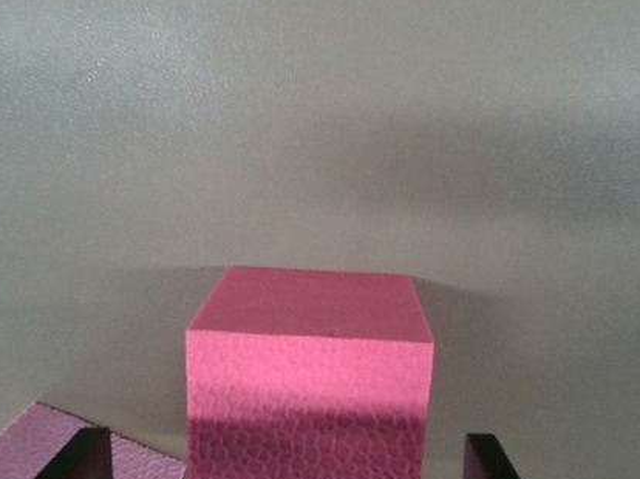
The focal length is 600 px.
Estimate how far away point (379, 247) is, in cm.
20.0
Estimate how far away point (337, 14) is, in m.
0.18
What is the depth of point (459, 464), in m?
0.21
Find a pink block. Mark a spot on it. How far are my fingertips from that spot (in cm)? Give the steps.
Where the fingertips would meet: at (288, 463), depth: about 16.4 cm
Pink block: at (309, 362), depth: about 14.8 cm
Forward = object depth - fingertip depth = 14.8 - 16.4 = -1.6 cm
Right of the fingertips: about 0.6 cm
Down from the fingertips: about -3.1 cm
Distance = sqrt(forward^2 + right^2 + down^2) = sqrt((-1.6)^2 + 0.6^2 + (-3.1)^2) = 3.5 cm
